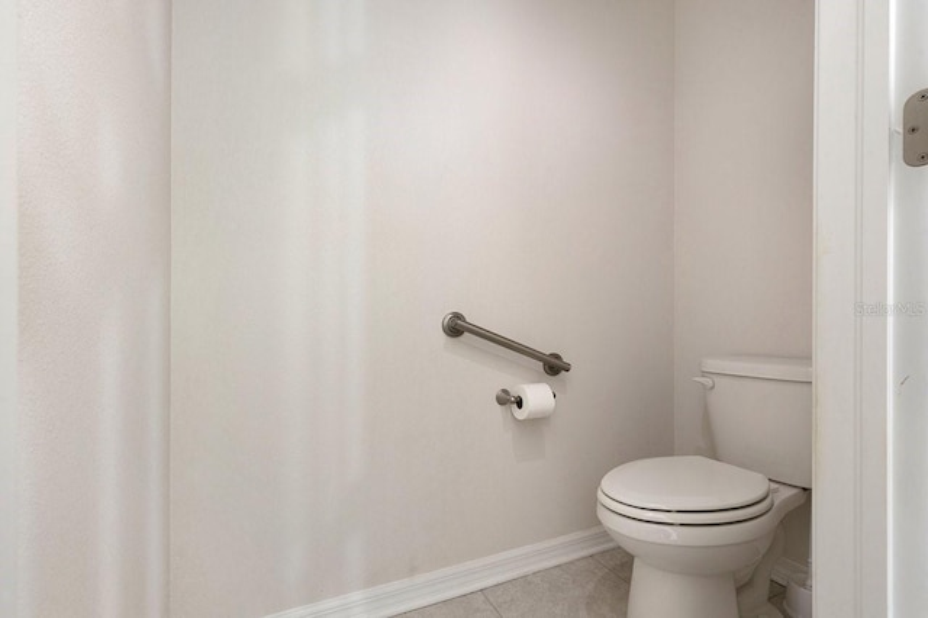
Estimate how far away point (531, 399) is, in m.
1.51
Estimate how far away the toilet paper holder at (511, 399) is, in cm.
154.8
